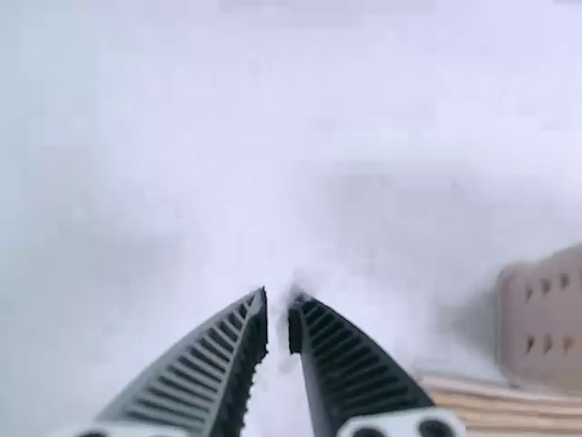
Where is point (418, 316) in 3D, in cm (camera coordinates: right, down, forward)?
(7.5, 5.7, 24.3)

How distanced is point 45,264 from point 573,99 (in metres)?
0.375

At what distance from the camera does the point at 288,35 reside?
1.072 ft

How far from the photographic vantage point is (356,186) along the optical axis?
0.901 feet

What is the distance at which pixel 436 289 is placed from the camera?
248mm

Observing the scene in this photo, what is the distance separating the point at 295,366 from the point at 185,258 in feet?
0.315

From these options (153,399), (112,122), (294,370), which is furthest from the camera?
(112,122)

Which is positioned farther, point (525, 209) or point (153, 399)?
point (525, 209)

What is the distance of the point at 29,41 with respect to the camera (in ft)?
1.122

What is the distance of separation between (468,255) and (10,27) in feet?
1.339

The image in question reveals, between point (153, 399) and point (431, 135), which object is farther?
point (431, 135)

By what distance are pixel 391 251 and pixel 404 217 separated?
0.082 feet

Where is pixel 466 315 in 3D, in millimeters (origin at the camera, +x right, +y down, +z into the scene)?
(103, 56, 242)

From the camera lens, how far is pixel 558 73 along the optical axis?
0.297 m

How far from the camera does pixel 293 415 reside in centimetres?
22.9

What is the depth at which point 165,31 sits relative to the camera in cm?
33.6

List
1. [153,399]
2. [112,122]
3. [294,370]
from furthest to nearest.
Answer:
[112,122], [294,370], [153,399]

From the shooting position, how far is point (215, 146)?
0.293 metres

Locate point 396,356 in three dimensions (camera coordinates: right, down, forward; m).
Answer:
(0.060, 0.078, 0.236)

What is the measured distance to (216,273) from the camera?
25.9cm

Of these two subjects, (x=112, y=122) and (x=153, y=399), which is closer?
(x=153, y=399)

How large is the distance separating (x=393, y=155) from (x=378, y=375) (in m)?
0.212

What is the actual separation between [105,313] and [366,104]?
8.84 inches
